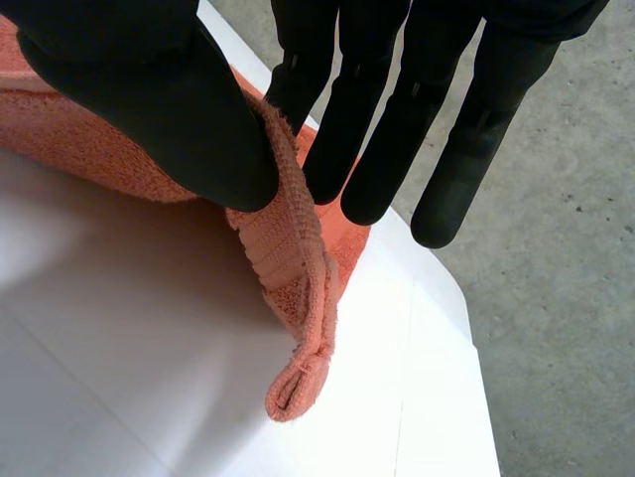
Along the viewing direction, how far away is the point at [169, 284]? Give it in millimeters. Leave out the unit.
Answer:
202
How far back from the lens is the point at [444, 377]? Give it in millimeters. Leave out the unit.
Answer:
374
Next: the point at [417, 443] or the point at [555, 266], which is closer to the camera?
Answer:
point at [417, 443]
